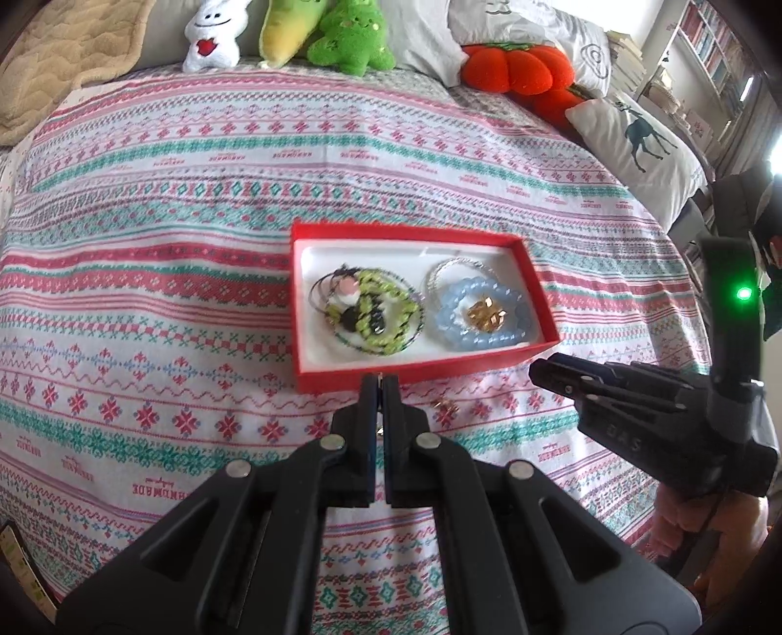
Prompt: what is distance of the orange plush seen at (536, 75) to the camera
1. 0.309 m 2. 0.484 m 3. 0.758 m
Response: 2. 0.484 m

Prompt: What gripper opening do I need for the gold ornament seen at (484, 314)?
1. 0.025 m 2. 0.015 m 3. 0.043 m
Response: 1. 0.025 m

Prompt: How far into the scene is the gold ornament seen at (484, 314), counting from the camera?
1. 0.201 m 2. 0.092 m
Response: 1. 0.201 m

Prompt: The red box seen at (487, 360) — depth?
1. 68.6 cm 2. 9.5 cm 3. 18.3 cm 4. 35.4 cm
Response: 3. 18.3 cm

